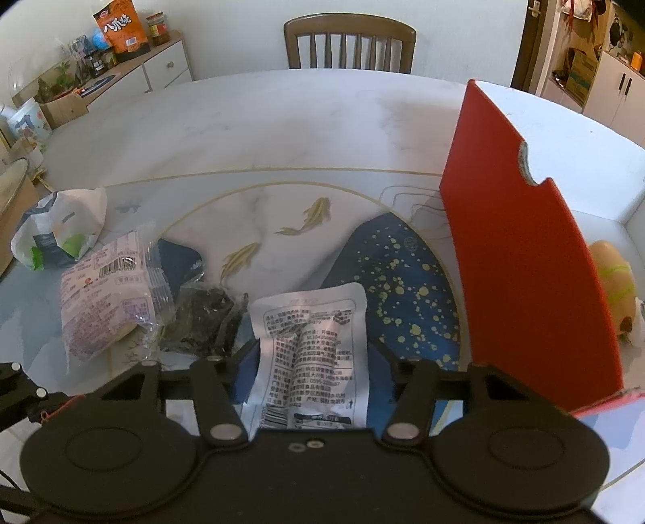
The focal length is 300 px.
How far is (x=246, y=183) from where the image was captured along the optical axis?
0.266 metres

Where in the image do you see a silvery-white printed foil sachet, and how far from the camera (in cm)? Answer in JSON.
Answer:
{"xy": [312, 343], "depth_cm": 14.0}

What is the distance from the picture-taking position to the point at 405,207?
238 millimetres

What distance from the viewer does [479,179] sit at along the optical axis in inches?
6.54

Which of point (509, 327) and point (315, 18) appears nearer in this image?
point (509, 327)

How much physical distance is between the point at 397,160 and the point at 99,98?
0.763 metres

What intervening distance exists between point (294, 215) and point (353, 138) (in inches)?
5.06

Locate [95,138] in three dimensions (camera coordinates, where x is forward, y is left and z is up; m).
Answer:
(0.386, 0.391, 0.243)

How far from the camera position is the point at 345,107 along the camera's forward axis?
1.122 feet

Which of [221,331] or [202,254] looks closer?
[221,331]

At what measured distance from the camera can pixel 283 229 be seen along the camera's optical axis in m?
0.231

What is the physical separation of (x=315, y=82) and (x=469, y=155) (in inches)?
12.65

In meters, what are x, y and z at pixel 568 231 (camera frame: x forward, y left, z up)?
(0.084, -0.097, 0.017)

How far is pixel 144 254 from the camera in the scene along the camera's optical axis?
7.39 inches

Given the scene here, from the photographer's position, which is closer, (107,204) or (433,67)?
(107,204)

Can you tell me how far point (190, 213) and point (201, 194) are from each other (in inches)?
0.98

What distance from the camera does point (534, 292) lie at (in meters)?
0.107

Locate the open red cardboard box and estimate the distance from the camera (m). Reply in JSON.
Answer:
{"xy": [520, 258], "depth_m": 0.121}

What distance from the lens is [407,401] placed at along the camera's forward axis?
68 millimetres
